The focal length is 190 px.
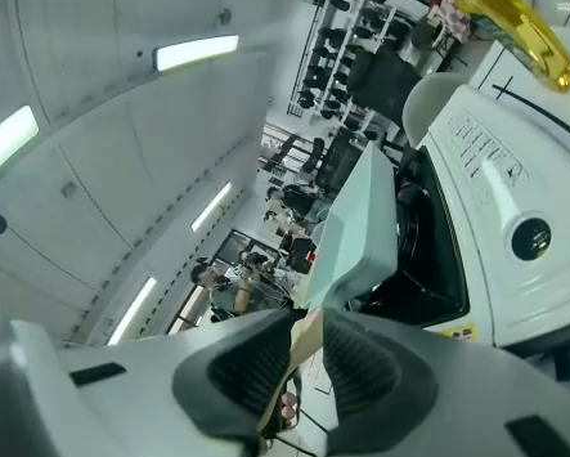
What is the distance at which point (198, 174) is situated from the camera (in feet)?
10.231

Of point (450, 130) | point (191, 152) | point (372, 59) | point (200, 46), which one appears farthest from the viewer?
point (191, 152)

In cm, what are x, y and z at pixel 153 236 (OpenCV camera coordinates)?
(-187.9, 12.7, 255.1)

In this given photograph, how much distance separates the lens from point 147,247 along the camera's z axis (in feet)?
8.029

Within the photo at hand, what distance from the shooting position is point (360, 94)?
125.0cm

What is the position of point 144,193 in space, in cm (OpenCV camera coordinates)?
(-177.4, -41.2, 218.0)

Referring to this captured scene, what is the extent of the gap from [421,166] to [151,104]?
7.859ft

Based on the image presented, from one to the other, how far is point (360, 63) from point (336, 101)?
1.629m

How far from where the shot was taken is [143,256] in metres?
2.386

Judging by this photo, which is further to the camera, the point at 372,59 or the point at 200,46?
the point at 200,46

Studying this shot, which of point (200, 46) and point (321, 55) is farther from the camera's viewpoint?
point (321, 55)

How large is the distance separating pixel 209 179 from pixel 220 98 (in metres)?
1.365

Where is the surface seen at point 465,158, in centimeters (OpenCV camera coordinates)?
(15.0, -5.7, 11.7)

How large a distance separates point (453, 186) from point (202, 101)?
2.975 meters

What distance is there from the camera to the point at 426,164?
180mm

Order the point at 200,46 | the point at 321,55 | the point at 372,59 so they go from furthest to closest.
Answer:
1. the point at 321,55
2. the point at 200,46
3. the point at 372,59

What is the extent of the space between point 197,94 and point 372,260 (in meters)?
2.872

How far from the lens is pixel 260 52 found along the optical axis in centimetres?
247.2

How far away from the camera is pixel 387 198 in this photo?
0.169 m

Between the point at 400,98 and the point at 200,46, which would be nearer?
the point at 400,98

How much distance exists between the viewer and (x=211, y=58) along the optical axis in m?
1.746

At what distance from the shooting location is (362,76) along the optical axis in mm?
1131

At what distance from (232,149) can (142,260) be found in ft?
8.446
